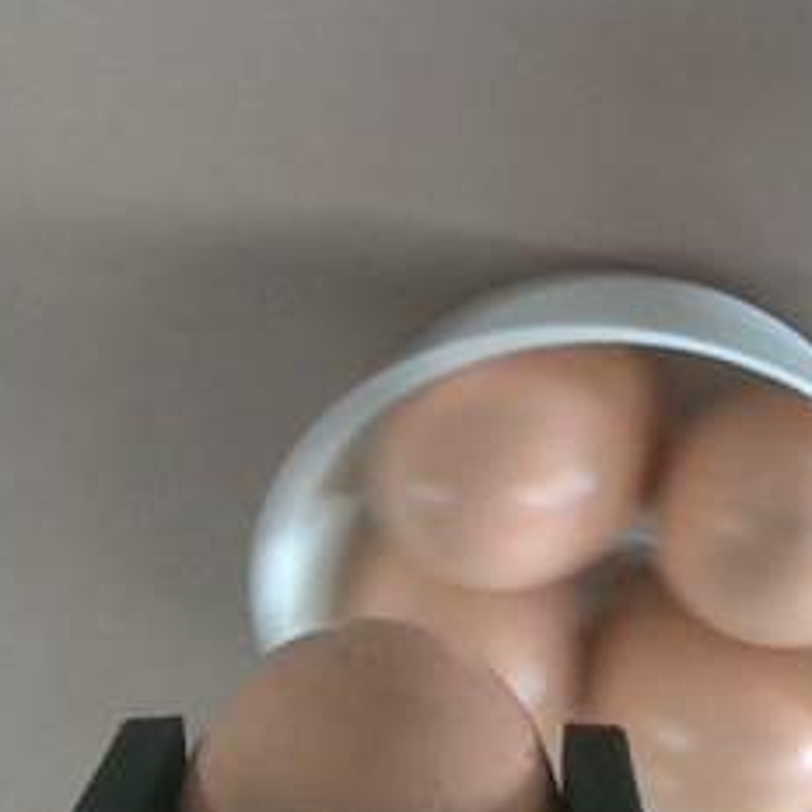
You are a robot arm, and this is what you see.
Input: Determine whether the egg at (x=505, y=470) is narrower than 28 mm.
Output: no
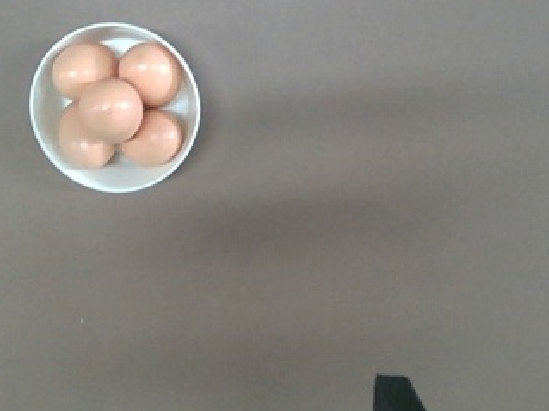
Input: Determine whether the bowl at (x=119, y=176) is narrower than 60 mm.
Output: no
